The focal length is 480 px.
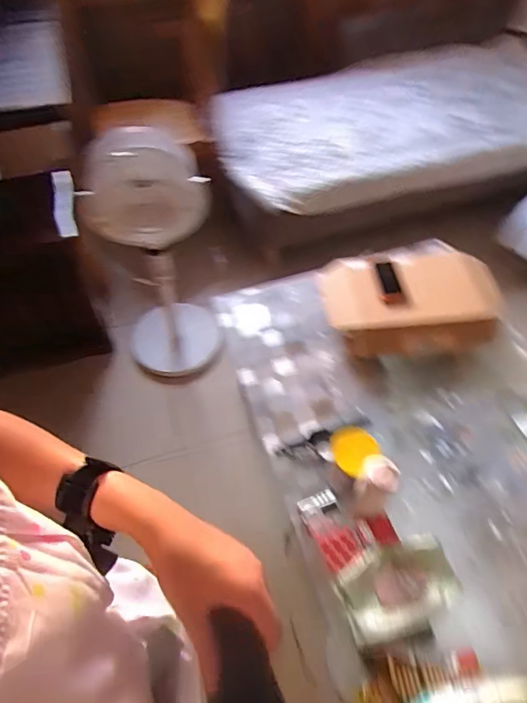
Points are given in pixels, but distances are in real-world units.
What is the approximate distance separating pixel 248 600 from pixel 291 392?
857mm

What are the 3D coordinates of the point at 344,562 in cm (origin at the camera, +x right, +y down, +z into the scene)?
(14.8, 38.5, 88.4)

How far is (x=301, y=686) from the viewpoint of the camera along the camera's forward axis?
3.161ft

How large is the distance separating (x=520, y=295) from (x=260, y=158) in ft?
3.581

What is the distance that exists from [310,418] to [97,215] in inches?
29.05

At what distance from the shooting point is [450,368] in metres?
1.194

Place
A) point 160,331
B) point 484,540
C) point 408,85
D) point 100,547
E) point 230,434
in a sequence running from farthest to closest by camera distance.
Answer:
point 408,85 > point 160,331 > point 230,434 > point 484,540 > point 100,547

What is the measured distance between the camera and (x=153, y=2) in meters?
1.826

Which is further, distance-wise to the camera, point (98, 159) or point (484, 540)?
point (98, 159)

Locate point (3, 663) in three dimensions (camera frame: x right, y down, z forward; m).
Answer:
(-0.131, 0.157, 0.244)

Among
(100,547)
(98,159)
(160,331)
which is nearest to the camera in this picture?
(100,547)

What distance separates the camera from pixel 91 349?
64.47 inches

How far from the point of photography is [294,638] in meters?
0.999

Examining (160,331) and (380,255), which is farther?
(160,331)

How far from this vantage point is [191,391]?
5.139 feet

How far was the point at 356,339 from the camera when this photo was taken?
122.1 cm

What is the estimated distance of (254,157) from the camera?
5.407 ft

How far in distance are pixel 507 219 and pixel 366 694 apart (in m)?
1.606

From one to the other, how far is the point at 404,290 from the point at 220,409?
657mm

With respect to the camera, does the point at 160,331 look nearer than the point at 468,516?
No

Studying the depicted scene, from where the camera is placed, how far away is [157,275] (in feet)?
4.631

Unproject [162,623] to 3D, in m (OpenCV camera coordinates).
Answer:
(-0.104, 0.279, 0.496)

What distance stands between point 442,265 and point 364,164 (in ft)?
2.215
